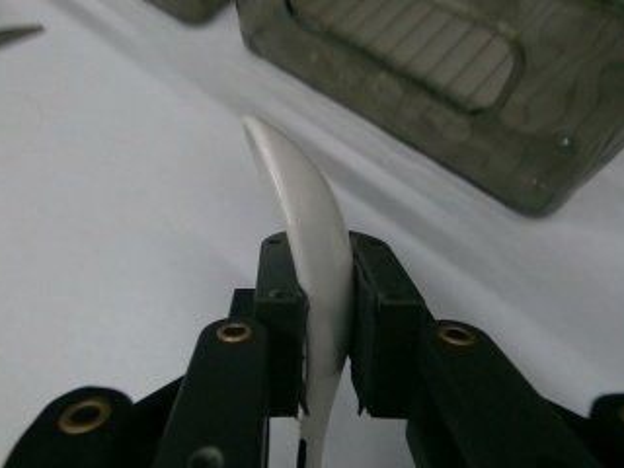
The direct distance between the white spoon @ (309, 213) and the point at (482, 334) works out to 40 mm.
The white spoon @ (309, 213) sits 91 mm from the camera.
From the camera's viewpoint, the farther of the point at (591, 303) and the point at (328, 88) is the point at (328, 88).
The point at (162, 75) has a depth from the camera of 188 mm.
